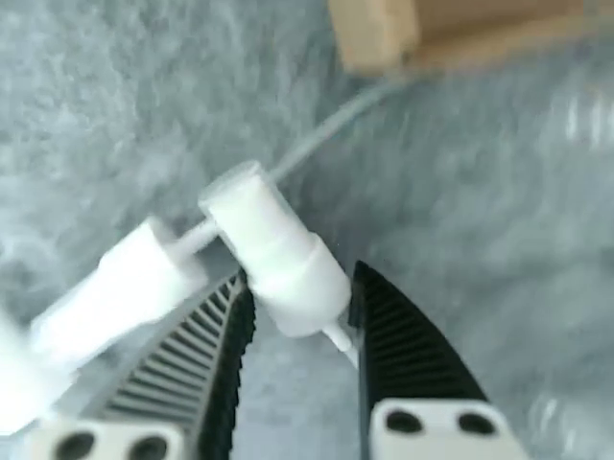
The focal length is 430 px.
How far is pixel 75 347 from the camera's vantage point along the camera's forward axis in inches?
4.84

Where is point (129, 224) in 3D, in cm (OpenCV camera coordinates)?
(-5.1, -0.3, 12.4)

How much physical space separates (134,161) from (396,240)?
0.078m

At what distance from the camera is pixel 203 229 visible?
11.5cm

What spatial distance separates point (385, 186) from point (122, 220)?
2.99 inches

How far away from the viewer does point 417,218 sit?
0.417 feet

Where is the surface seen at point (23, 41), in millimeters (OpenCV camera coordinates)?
(-70, -48, 107)

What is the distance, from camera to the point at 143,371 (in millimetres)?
92

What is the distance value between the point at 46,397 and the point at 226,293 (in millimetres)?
63

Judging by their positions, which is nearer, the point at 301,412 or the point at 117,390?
the point at 117,390

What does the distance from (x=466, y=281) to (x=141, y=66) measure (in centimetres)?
11.0

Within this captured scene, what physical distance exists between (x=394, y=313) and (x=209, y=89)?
74mm

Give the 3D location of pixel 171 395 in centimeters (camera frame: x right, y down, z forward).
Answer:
(-2.7, 3.2, 8.6)

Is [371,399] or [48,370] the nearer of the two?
[371,399]

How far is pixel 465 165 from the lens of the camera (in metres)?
0.122

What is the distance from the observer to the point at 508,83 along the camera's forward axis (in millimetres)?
115

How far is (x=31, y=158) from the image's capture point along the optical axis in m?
0.117

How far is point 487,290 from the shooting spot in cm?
13.4

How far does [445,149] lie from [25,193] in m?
0.117

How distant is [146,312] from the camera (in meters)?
0.117

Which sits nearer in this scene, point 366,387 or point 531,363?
point 366,387
